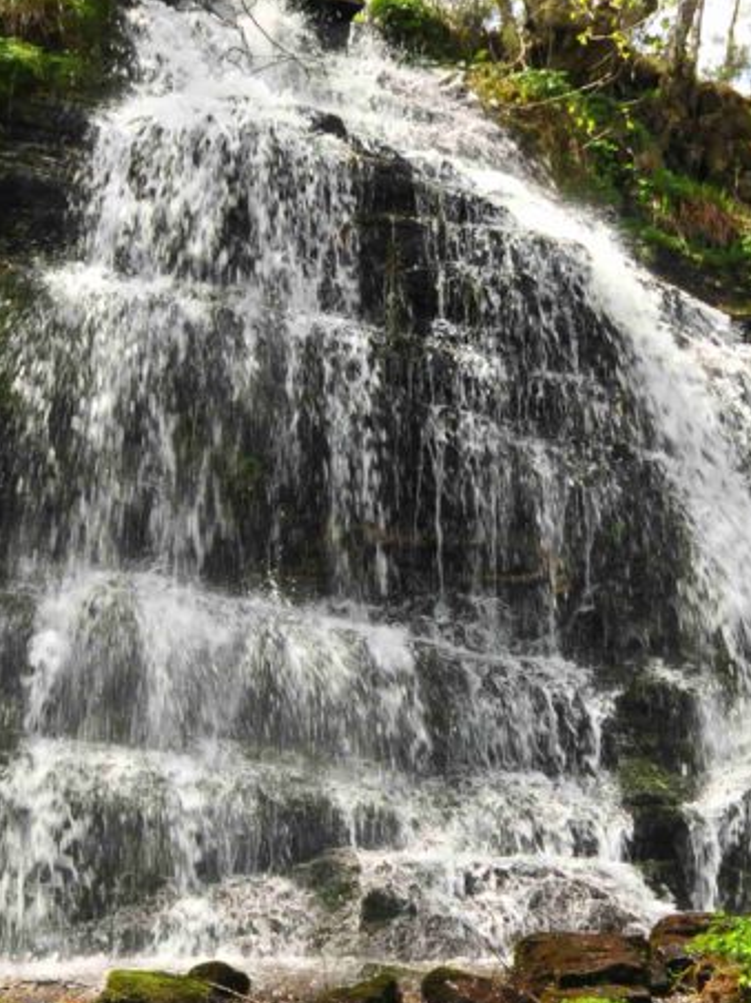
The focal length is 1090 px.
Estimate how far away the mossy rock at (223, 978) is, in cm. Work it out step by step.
Opposite edges: (192, 966), (250, 993)
True span ≈ 32.1 cm
Span in pixels = √((250 - 192)² + (993 - 966)²) = 64 px
Distance from the camera = focal length · true span / span in pixels = 1090 · 32.1 / 64 = 546.7 cm
